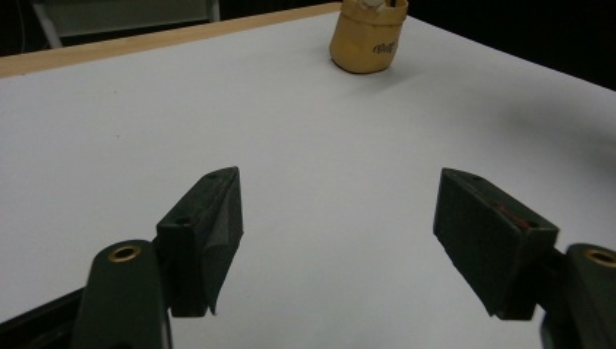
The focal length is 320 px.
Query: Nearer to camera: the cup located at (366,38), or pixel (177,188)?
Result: Pixel (177,188).
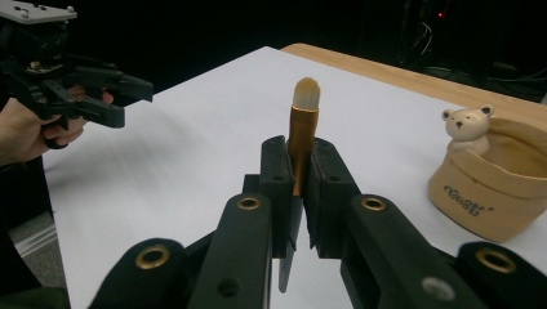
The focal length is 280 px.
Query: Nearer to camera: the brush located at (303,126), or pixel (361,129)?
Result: The brush located at (303,126).
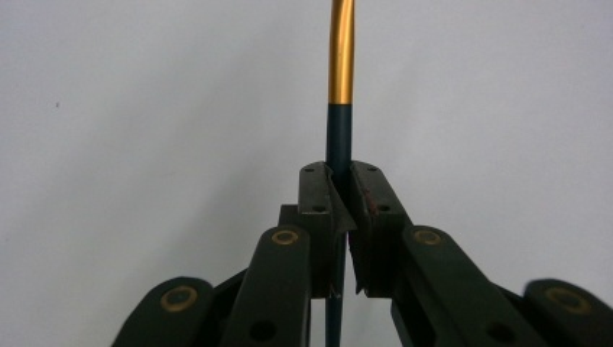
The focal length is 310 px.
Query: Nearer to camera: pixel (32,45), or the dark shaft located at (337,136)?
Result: The dark shaft located at (337,136).
